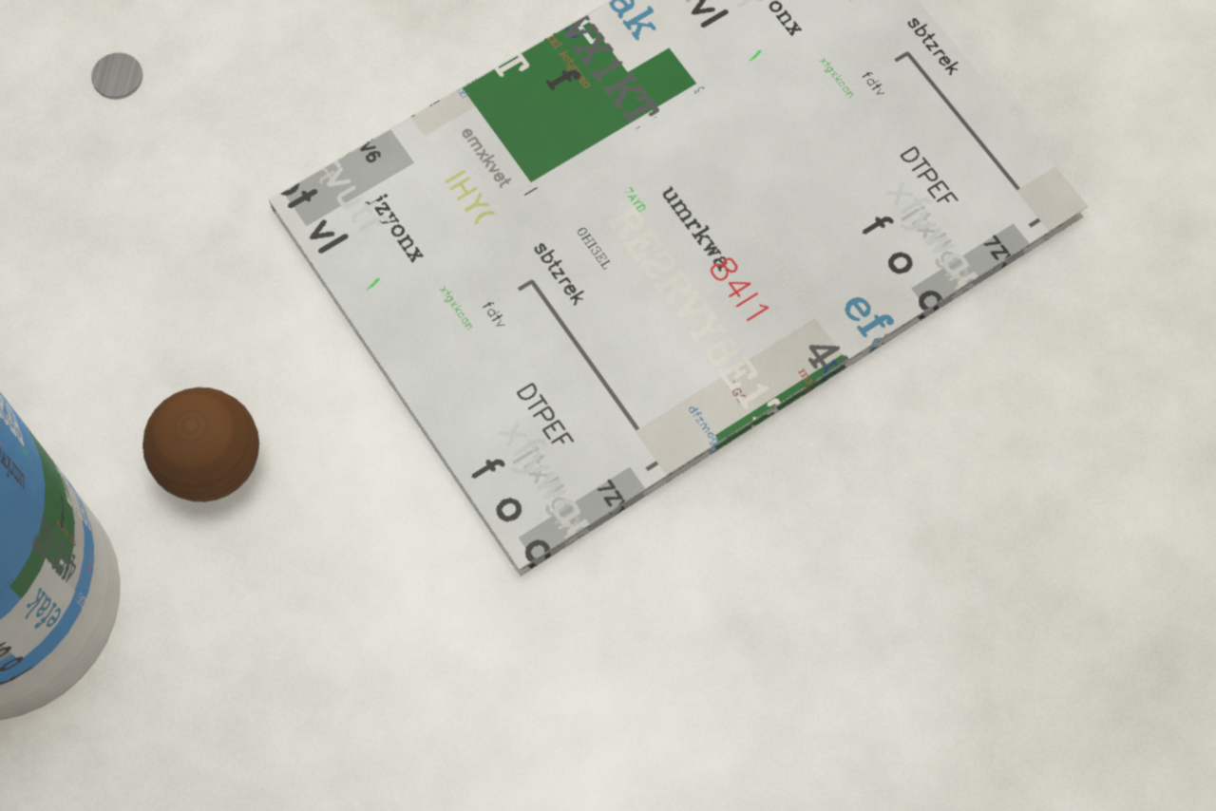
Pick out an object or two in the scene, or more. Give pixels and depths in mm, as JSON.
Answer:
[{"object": "coin", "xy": [117, 76], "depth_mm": 801}]

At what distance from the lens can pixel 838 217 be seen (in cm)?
77.2

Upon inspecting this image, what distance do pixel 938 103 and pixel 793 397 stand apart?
128 mm

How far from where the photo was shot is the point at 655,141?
2.570ft

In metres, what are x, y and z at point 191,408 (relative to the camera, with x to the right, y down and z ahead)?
(-0.141, 0.001, 0.715)

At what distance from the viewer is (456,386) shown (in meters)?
0.749

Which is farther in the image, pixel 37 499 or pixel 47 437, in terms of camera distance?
pixel 47 437

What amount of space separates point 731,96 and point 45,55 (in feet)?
0.863

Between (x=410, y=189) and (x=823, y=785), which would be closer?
(x=823, y=785)

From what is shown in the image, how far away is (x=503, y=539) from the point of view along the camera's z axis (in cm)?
73.0

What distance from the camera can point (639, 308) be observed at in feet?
2.493

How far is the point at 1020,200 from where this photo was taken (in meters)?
0.775

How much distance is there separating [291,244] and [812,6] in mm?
217

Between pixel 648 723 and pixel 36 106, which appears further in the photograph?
pixel 36 106

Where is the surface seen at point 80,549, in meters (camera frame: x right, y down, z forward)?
(-0.169, 0.046, 0.677)

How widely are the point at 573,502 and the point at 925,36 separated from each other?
0.228 meters

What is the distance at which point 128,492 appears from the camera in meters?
0.746

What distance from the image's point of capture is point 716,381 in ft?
2.461
